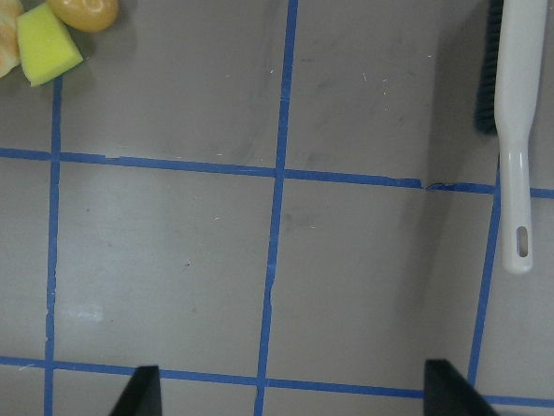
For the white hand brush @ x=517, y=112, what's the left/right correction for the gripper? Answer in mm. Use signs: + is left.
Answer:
-228
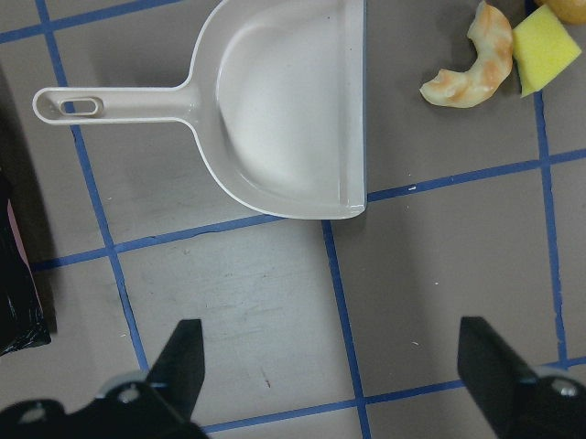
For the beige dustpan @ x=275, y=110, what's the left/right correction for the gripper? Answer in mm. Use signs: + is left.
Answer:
+45
